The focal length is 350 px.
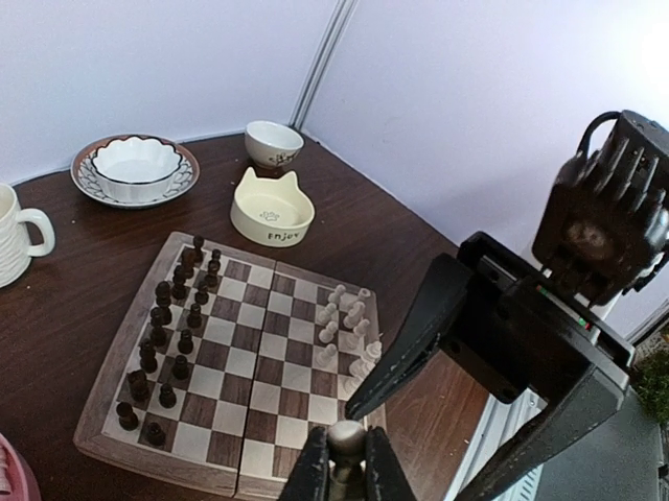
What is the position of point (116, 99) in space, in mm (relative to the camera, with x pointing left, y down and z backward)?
(382, -271, -465)

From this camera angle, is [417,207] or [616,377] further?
[417,207]

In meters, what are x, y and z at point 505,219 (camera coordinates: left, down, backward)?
(-0.360, -0.092, -0.725)

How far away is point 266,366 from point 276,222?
0.859 ft

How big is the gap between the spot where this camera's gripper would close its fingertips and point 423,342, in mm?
62

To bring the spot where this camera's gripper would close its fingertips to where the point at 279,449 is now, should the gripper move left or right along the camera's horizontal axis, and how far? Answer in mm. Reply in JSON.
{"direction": "left", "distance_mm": 58}

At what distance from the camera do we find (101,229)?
0.398m

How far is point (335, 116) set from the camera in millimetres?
871

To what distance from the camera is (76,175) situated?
0.401 metres

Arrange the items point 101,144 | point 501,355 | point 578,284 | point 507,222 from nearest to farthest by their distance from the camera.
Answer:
point 578,284 → point 501,355 → point 101,144 → point 507,222

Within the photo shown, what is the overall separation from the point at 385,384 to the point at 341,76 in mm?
858

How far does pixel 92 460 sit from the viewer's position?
0.216 metres

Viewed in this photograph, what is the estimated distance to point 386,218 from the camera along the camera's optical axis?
70.4 cm

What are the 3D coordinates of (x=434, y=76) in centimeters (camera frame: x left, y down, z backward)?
(-20.2, -41.0, -69.4)

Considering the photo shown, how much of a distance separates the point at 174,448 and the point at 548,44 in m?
0.857

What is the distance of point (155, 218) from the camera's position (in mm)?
453

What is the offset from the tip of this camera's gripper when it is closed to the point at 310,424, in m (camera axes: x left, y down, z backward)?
(0.032, 0.103, -0.218)

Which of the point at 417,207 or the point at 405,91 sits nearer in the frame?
the point at 405,91

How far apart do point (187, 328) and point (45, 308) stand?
0.174 meters

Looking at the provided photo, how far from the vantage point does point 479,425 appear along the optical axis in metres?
0.412

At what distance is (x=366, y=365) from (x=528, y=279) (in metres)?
0.248

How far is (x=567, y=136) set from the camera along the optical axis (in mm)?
583

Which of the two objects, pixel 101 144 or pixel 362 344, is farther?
pixel 101 144

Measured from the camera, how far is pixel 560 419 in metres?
0.107

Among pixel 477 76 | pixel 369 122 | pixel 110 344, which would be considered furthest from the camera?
pixel 369 122

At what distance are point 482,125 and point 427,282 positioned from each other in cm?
66.0

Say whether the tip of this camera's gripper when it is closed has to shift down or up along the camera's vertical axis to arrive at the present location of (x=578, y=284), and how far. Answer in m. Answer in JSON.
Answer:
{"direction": "up", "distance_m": 0.042}
